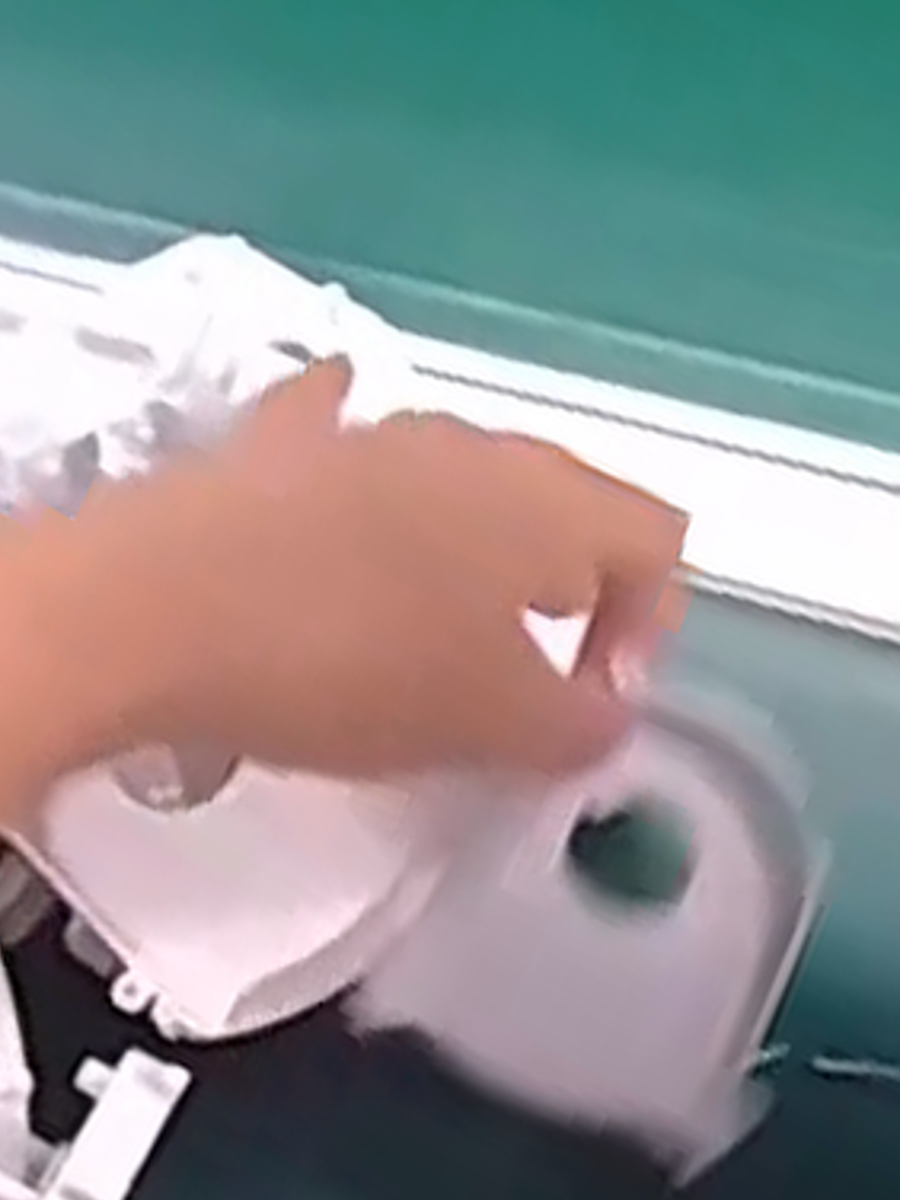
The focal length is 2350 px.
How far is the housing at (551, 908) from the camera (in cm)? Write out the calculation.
Edges: (722, 702), (522, 1111)
Physical size ≈ 8.1 cm
Apparent size = sqrt((722 - 522)^2 + (1111 - 702)^2) = 455 px
Depth = focal length * physical size / apparent size = 2350 * 8.1 / 455 = 41.8 cm
